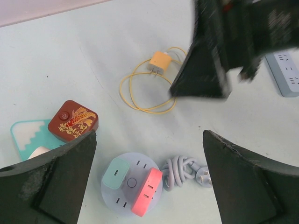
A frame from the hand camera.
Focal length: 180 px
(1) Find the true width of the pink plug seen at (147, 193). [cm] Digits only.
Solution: 1.9
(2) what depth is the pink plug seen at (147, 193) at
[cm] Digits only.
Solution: 23.7
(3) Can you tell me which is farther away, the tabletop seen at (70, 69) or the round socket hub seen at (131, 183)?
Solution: tabletop
